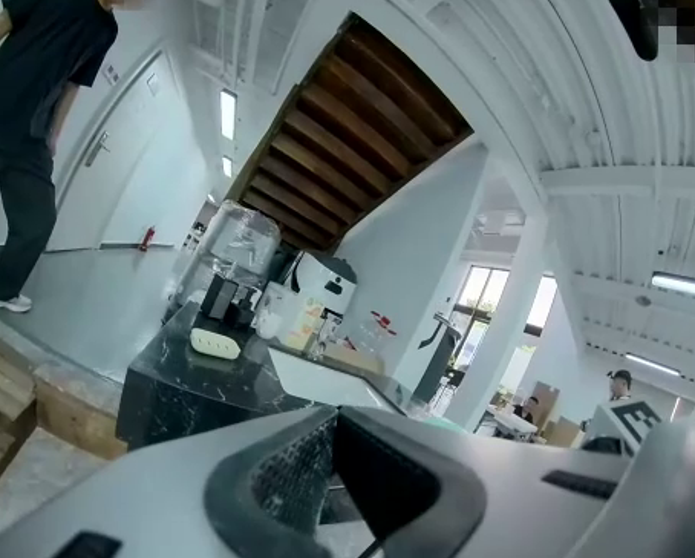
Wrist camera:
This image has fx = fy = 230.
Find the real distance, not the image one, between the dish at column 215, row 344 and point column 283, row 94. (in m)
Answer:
2.51 m
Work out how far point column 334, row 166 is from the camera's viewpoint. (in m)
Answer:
That's 2.13 m.
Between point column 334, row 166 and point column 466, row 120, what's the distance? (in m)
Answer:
Just about 1.22 m.
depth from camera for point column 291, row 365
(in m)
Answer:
Maybe 0.62 m.
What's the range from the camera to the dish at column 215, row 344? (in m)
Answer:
I'd estimate 0.42 m.
